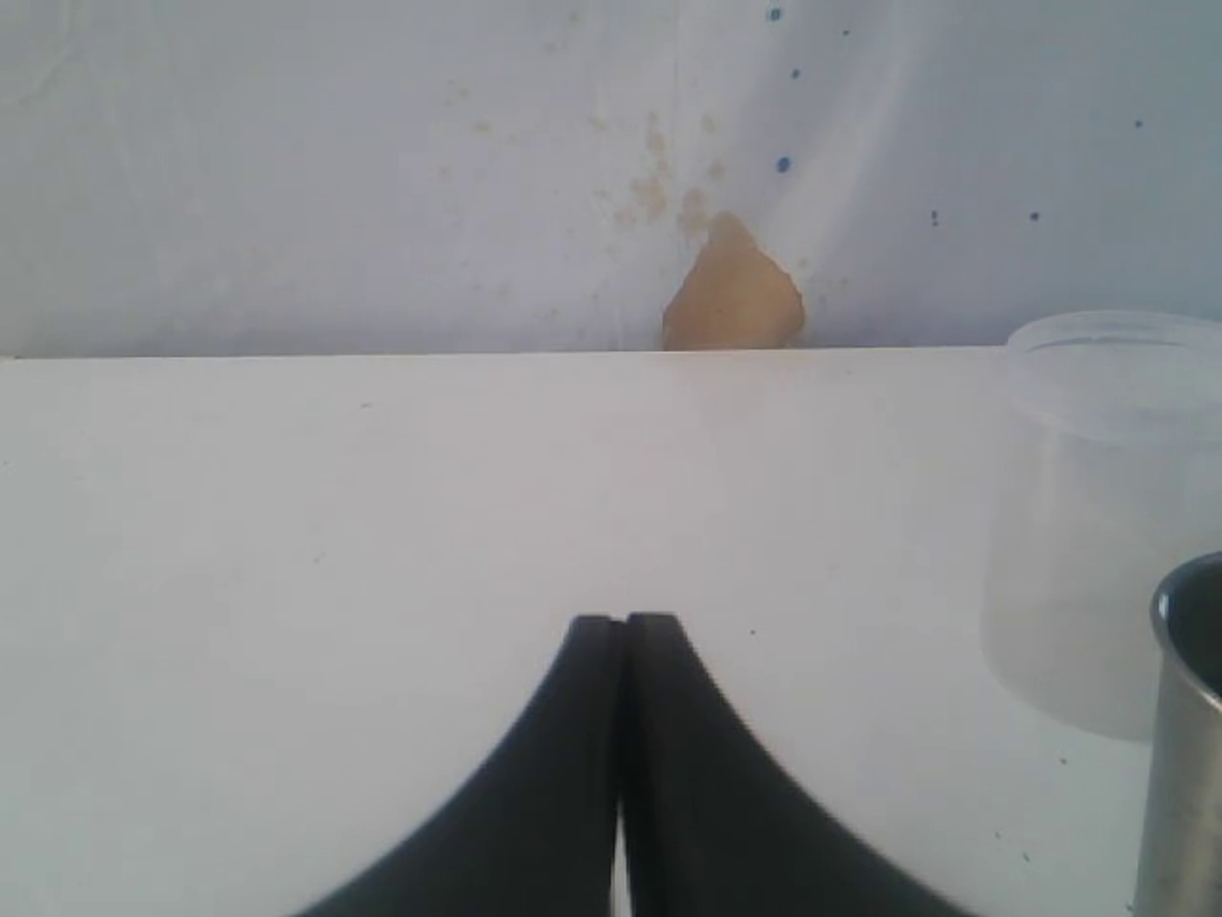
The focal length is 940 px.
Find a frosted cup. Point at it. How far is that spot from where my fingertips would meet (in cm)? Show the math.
Where the fingertips would meet: pixel (621, 667), depth ≈ 12.0 cm
Frosted cup: pixel (1110, 482), depth ≈ 32.1 cm
Forward = object depth − fingertip depth = 32.1 − 12.0 = 20.1 cm
Right of the fingertips ≈ 16.8 cm
Down from the fingertips ≈ -1.0 cm
Distance = √(forward² + right² + down²) = √(20.1² + 16.8² + (-1.0)²) = 26.2 cm
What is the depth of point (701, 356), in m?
0.724
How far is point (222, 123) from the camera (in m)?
0.699
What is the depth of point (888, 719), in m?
0.371
